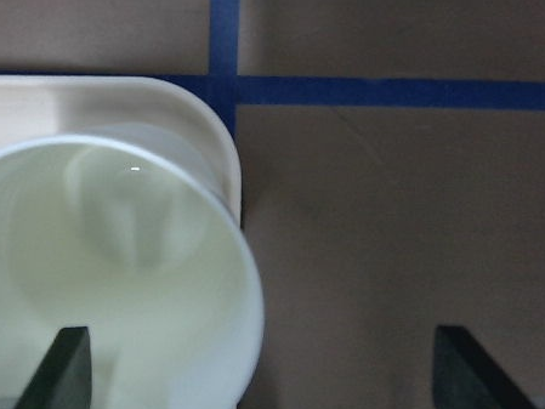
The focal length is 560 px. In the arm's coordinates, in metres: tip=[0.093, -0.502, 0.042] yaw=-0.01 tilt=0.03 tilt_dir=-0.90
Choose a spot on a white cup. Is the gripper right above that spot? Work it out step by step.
White cup: pixel (101, 229)
Spot straight below the gripper: (255, 272)
Error right in the picture ≈ -0.055 m
Error up in the picture ≈ 0.018 m
Picture right, in the arm's axes = (cos(yaw), sin(yaw)) = (cos(-0.01), sin(-0.01)) = (1.000, -0.010)
Picture up, in the arm's axes = (-sin(yaw), cos(yaw)) = (0.010, 1.000)
Move = error right * picture right + error up * picture up = -0.055 * (1.000, -0.010) + 0.018 * (0.010, 1.000) = (-0.055, 0.019) m
New position = tip + move = (0.093, -0.502) + (-0.055, 0.019) = (0.038, -0.483) m
Length of the move = sqrt((-0.055)^2 + 0.019^2) = 0.058 m
Lined up (within 0.02 m)? 0.058 >= 0.02, so no
